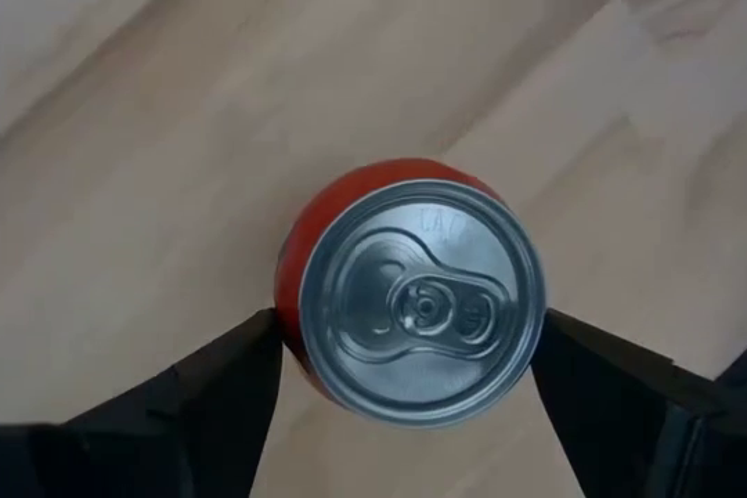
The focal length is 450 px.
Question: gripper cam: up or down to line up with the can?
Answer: up

